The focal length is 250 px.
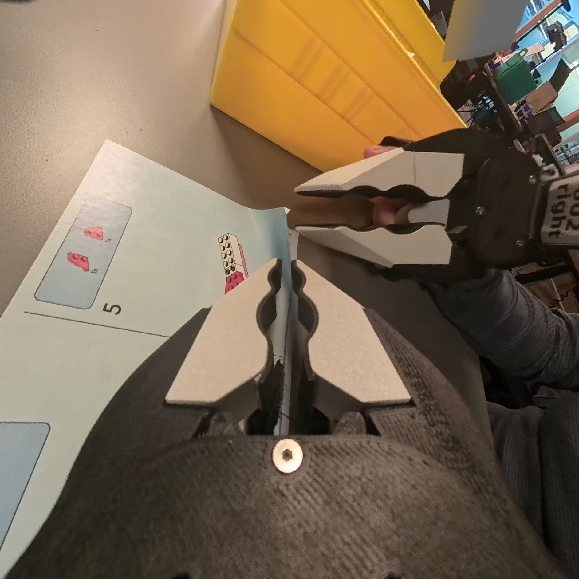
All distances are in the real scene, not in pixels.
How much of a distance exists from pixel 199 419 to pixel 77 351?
7.2cm

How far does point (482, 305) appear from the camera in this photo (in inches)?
10.17

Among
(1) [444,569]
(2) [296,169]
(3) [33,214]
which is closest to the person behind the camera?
(1) [444,569]

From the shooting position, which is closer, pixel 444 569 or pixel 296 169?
pixel 444 569

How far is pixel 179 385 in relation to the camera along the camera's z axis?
0.068 m

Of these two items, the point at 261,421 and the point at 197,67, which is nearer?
the point at 261,421

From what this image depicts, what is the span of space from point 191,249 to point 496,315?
11.90 inches

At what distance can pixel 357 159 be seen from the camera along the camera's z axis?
221mm

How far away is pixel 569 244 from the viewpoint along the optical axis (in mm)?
142

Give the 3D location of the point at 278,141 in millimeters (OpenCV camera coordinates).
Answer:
(-9, -125, 207)

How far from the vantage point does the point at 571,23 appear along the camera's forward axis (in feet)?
13.342

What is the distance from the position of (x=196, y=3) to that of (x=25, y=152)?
0.701 feet

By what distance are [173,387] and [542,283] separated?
3.780 meters

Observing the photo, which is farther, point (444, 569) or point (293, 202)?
point (293, 202)

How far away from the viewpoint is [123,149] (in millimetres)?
133

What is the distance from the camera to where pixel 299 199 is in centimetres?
20.7

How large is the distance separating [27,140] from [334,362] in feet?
0.528

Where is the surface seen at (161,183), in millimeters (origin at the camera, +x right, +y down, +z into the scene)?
(-72, -61, 140)

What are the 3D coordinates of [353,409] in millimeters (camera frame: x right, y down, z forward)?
(17, 31, 65)

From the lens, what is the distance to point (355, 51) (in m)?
0.145

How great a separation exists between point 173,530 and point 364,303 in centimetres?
19.4

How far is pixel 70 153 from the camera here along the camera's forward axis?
0.387 feet

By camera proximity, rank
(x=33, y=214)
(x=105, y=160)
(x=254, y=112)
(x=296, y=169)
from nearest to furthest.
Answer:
(x=33, y=214) < (x=105, y=160) < (x=254, y=112) < (x=296, y=169)
